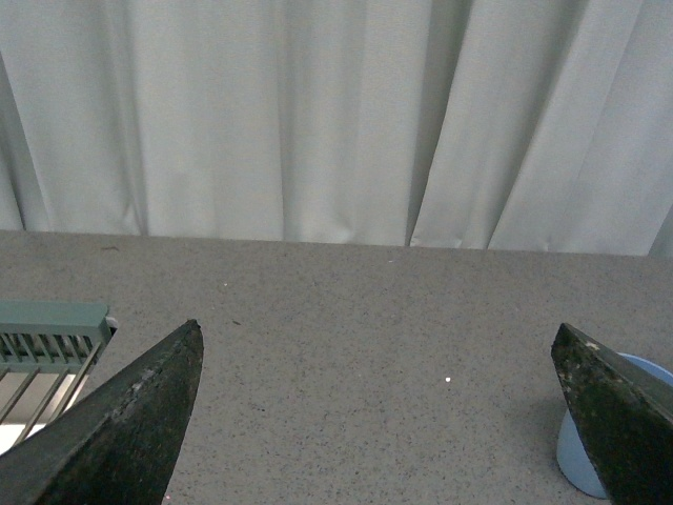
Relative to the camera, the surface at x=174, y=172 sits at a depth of 0.593 metres.
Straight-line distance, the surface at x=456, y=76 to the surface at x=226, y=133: 0.303 metres.
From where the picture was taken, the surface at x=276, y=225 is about 0.638 metres away.
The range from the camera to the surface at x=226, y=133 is 0.560 metres.
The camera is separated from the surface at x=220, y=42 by 0.500 metres.
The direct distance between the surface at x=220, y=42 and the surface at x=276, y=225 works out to 0.255 metres.
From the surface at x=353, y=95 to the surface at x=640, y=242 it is 0.519 metres.
